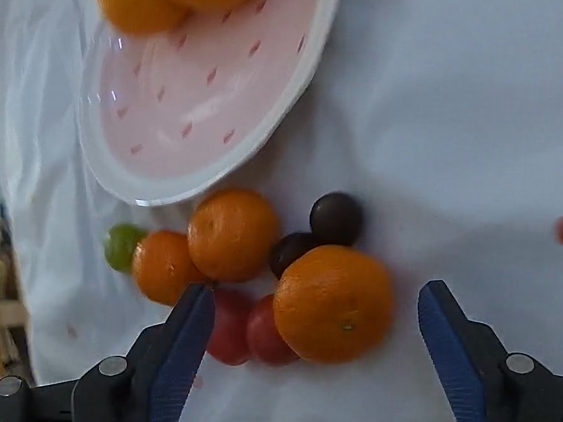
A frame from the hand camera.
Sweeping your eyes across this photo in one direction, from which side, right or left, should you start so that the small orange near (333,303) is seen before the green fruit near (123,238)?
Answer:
right
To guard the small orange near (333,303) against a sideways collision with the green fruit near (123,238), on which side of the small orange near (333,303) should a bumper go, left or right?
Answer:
left
